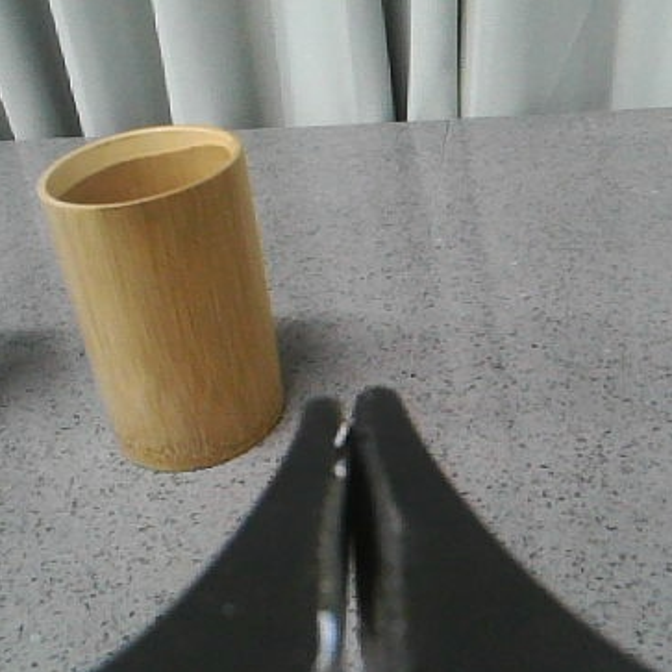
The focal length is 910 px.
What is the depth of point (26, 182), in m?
0.704
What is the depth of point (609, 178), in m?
0.596
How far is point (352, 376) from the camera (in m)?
0.435
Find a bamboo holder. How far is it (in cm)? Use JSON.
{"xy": [149, 208], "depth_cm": 33.4}
